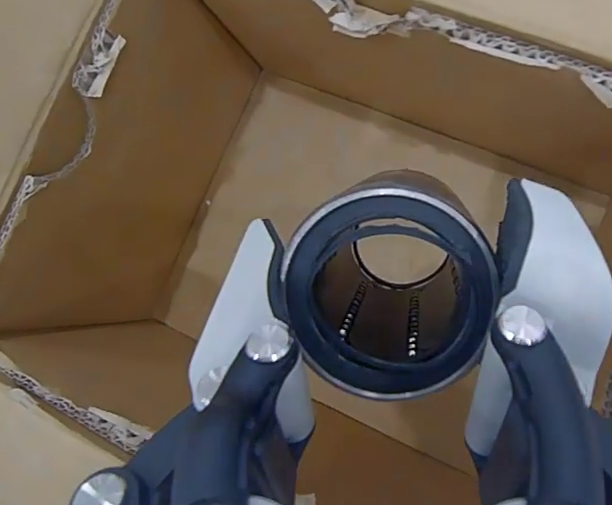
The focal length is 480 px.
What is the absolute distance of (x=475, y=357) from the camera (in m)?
0.095

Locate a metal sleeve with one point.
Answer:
[387,303]

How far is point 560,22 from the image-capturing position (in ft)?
0.574

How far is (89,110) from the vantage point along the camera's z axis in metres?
0.271

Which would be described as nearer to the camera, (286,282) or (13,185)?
(286,282)

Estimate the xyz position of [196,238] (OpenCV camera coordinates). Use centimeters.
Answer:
(-8.5, -1.1, 39.7)

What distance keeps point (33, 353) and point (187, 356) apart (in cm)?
9.8

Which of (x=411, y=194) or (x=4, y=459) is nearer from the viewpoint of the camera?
(x=411, y=194)

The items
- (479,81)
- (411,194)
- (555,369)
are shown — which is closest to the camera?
(555,369)

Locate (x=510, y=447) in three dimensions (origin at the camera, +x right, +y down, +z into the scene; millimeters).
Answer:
(33, 32, 74)

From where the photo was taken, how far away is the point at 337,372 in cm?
10.5

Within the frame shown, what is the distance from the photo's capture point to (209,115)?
35.8 centimetres

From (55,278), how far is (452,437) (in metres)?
0.266

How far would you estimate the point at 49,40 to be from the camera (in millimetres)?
250

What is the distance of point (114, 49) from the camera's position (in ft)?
0.857

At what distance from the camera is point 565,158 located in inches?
10.68

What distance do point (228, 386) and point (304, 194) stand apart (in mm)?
294

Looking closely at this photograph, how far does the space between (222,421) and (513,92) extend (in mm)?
212
